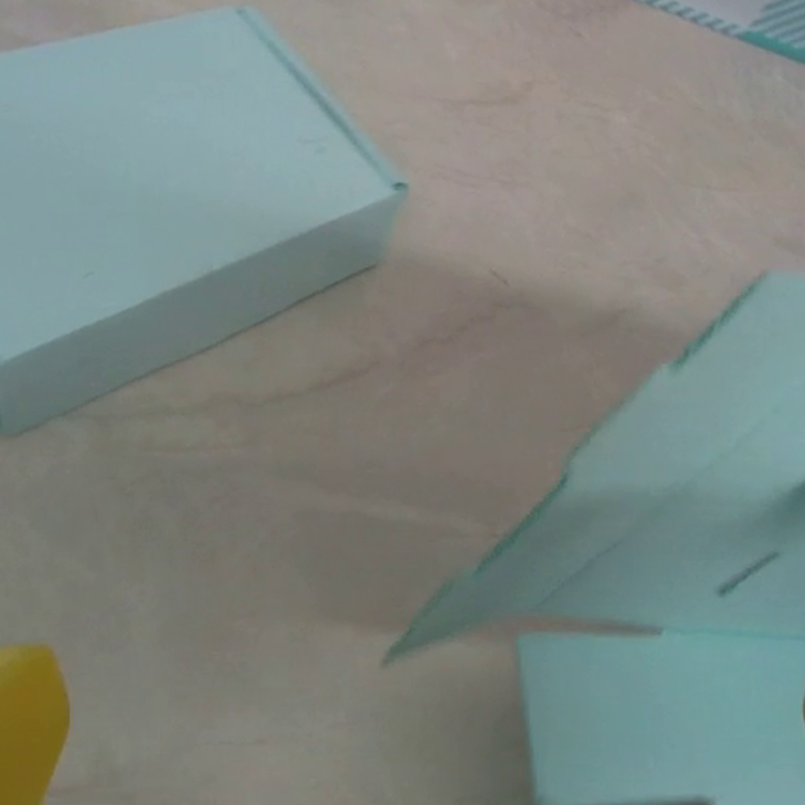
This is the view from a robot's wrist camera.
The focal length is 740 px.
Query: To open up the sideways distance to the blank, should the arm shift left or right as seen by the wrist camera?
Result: Left.
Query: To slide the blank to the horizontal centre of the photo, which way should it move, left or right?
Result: Left.
